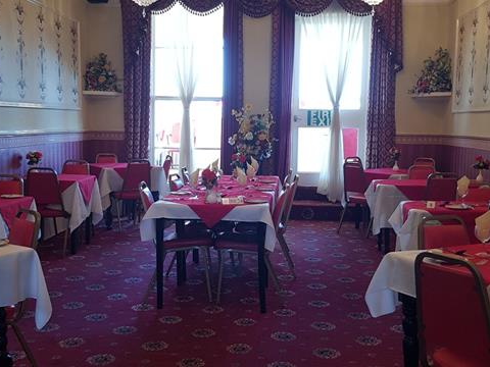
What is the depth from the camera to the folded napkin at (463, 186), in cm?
482.8
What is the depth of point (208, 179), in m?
4.80
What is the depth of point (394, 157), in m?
8.51
